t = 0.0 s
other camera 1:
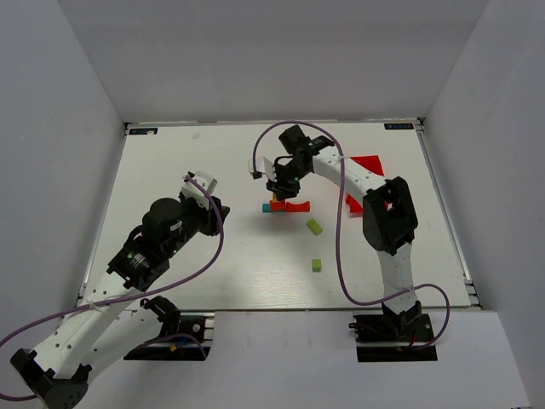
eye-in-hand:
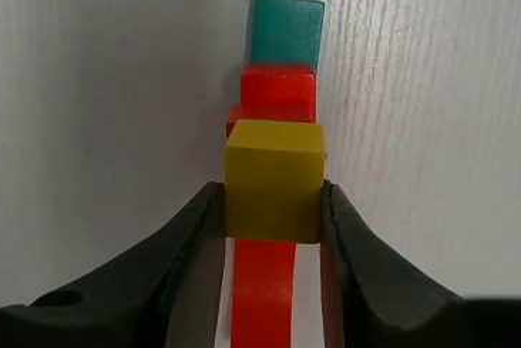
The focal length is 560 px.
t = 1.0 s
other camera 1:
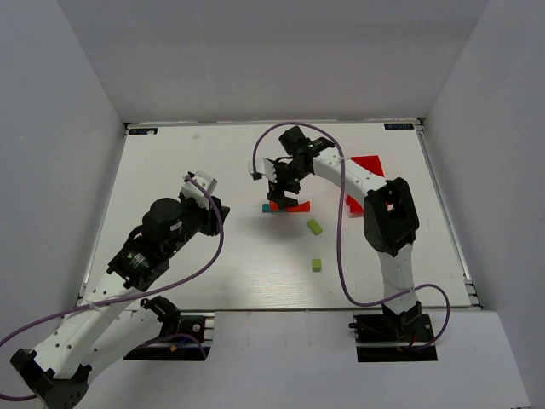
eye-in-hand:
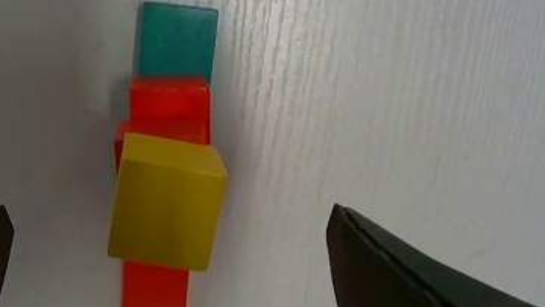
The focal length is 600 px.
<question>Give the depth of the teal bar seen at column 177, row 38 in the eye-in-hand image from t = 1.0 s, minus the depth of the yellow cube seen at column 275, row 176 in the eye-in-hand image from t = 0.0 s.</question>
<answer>0.065 m</answer>
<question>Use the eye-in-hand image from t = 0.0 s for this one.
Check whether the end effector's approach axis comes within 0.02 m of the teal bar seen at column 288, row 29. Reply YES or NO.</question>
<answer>YES</answer>
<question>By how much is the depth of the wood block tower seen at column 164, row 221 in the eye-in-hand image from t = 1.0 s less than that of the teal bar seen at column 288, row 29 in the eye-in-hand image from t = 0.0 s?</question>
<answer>0.064 m</answer>
